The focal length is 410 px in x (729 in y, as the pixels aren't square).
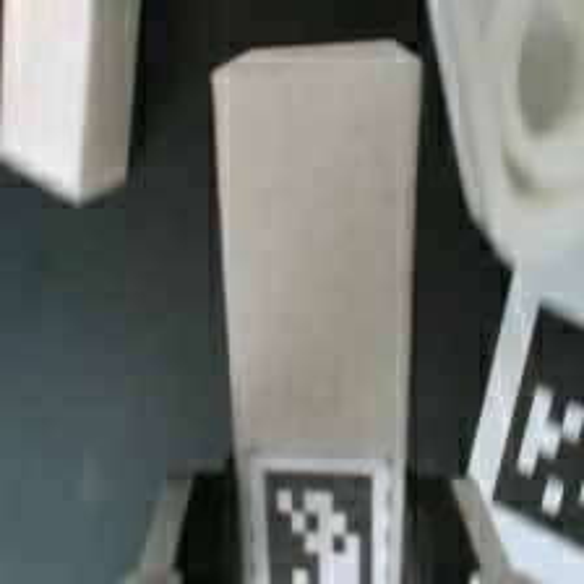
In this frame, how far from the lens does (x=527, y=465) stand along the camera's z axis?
6.36 inches

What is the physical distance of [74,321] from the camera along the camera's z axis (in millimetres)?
181

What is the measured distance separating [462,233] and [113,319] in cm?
14.4

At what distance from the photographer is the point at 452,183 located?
150 millimetres

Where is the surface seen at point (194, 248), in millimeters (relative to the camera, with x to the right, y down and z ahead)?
(-42, -9, 168)

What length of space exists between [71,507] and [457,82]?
0.20 m

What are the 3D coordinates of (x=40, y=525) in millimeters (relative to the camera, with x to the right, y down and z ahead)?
(-124, 65, 201)

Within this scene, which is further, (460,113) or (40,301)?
(40,301)

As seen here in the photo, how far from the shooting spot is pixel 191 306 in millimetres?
172

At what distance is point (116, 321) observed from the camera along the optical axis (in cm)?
17.8

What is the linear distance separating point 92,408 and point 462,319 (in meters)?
0.16

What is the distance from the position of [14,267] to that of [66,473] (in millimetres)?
58

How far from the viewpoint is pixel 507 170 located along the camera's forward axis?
0.15 meters

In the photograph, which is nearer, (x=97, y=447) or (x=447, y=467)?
(x=447, y=467)

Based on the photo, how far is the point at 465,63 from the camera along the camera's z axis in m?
0.14

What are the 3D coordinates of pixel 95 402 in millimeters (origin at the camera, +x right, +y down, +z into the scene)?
(-90, 29, 186)

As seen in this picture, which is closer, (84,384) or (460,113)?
(460,113)

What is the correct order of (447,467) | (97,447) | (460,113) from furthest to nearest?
(97,447), (447,467), (460,113)

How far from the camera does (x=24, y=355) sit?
0.19m

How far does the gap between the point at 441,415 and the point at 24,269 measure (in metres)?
0.18

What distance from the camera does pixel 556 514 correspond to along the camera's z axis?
0.16 metres

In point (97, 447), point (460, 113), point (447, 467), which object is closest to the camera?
point (460, 113)
